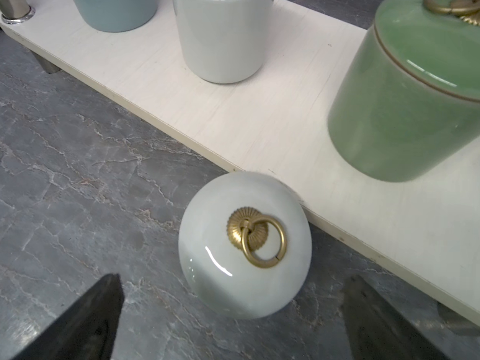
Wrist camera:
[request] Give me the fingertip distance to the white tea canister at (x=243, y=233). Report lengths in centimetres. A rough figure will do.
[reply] Around 4 cm
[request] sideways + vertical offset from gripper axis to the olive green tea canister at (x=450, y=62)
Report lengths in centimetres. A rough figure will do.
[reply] 10 cm to the right, 7 cm up
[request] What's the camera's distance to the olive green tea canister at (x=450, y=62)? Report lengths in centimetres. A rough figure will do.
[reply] Around 11 cm
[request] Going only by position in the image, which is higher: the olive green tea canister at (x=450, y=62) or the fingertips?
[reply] The olive green tea canister at (x=450, y=62)
